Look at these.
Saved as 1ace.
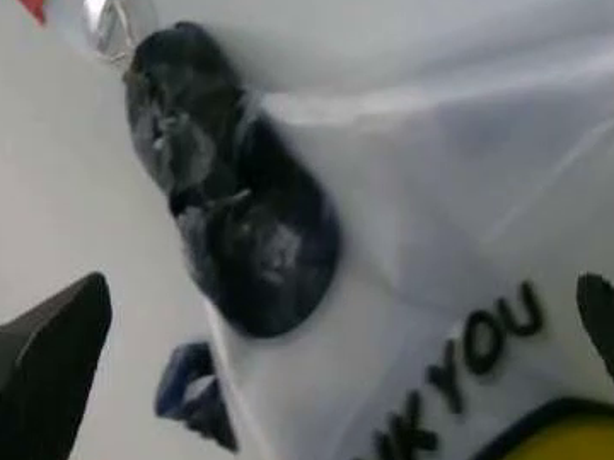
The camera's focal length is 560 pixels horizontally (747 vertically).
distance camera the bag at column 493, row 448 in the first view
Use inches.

About 8.2 inches

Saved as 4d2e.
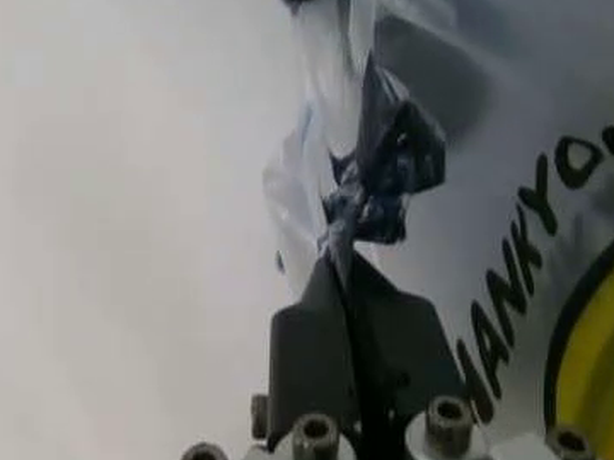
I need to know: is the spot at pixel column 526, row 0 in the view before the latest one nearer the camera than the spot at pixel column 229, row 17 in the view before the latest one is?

Yes

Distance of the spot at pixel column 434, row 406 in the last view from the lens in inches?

About 3.6 inches

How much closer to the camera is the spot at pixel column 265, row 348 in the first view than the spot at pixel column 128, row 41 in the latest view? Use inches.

3.8 inches

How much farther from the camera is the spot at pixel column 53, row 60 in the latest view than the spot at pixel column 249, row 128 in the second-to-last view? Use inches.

5.2 inches

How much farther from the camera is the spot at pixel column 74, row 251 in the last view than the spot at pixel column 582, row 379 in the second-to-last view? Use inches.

8.5 inches

